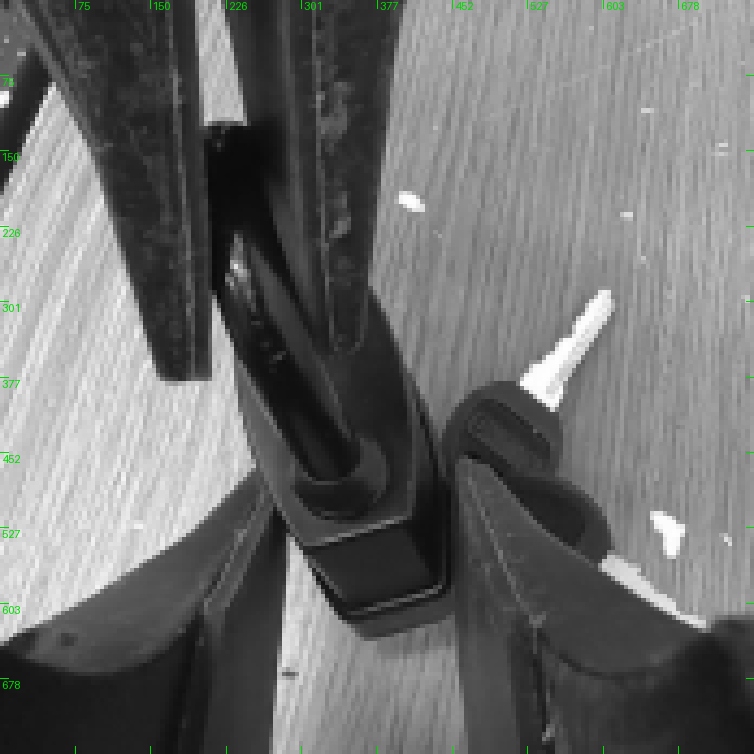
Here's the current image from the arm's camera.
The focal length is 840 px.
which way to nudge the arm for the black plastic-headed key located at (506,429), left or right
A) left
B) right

B) right

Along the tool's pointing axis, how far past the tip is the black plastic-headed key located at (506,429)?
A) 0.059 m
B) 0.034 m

B) 0.034 m

